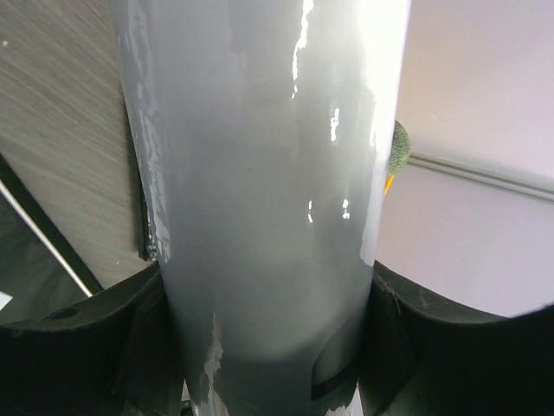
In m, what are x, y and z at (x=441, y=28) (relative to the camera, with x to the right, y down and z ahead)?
(0.273, -0.303, 0.560)

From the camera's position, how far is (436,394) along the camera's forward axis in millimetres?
61

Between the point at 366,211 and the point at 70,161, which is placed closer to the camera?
the point at 366,211

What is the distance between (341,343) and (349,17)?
0.077 m

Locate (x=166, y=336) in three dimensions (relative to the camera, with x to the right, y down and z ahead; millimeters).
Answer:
(-32, 36, 96)

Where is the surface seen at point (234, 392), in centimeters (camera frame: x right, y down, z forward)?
(-1.2, 5.0, 9.2)

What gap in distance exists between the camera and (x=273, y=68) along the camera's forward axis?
5.8 cm

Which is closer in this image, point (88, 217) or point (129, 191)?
point (88, 217)

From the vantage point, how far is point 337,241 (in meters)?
0.077

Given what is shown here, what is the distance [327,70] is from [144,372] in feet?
0.262

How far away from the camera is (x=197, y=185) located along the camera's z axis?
68mm

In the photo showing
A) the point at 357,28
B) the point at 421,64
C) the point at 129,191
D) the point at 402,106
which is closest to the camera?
the point at 357,28

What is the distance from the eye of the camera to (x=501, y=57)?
558mm

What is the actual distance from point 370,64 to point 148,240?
32.9 centimetres

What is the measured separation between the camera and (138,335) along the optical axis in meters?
0.078

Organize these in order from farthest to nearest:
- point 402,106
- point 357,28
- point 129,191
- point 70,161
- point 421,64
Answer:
point 402,106, point 421,64, point 129,191, point 70,161, point 357,28

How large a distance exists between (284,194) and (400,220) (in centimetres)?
92.1

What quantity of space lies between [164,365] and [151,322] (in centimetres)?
1.9

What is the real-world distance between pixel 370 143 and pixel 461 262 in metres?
0.883

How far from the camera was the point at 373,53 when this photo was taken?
0.064m

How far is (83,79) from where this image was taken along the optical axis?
10.52 inches

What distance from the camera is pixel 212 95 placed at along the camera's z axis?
0.198ft

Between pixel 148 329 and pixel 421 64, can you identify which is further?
pixel 421 64
